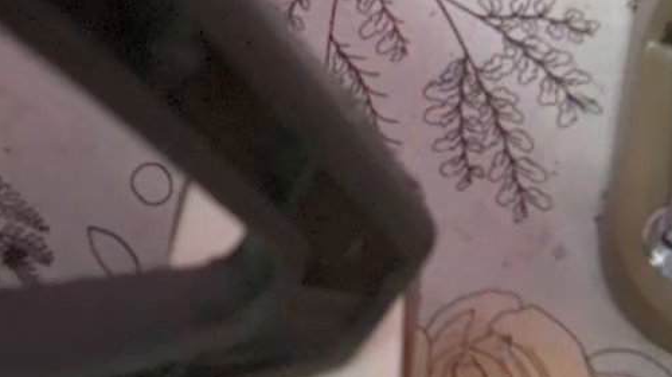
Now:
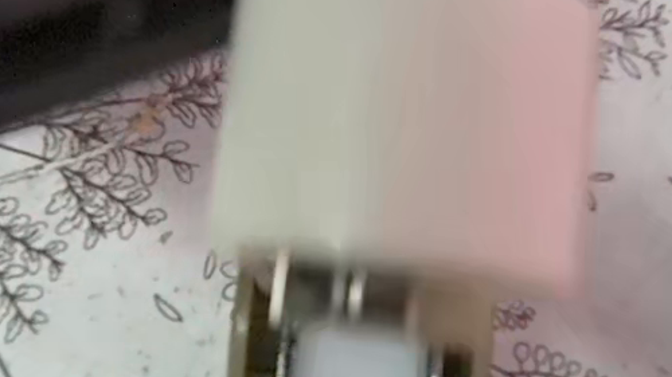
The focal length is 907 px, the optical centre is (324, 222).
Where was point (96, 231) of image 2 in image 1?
out of view
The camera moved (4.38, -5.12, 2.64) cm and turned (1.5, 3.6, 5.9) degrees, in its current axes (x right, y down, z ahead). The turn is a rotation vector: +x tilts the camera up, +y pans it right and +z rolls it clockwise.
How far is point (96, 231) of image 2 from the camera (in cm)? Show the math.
Match in image 1: out of view, so can't triangulate
Depth by eye ≈ 12.4 cm
